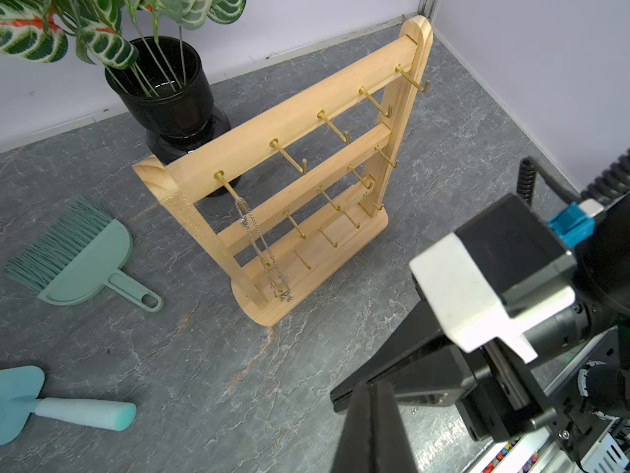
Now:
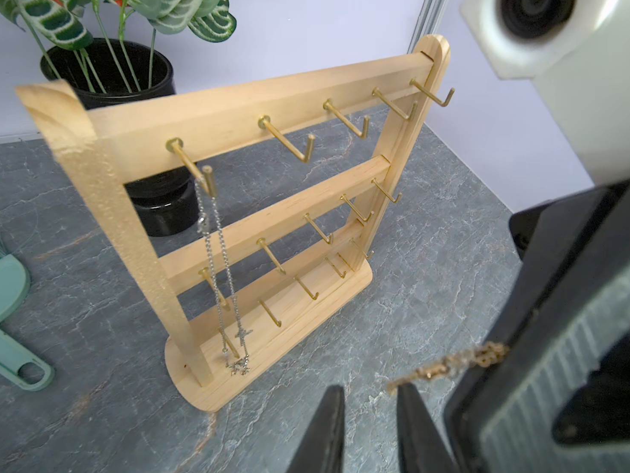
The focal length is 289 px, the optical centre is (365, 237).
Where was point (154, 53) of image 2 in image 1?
[183, 45]
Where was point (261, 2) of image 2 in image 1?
out of view
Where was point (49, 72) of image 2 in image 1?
[113, 83]
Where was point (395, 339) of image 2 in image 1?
[407, 273]
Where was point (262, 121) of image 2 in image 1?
[272, 143]
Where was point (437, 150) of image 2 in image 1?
[460, 81]
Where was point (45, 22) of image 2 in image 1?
[107, 54]
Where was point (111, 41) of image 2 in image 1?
[149, 42]
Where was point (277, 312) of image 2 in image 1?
[307, 258]
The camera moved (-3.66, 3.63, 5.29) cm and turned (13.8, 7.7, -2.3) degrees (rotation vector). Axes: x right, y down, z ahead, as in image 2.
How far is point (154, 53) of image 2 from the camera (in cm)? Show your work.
Match in image 1: (183, 45)
Lens distortion: small, but non-square pixels can throw off triangulation
Depth by eye ≈ 28.0 cm
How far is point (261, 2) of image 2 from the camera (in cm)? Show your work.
Match in image 1: out of view, so can't triangulate
Depth by eye ≈ 48.1 cm
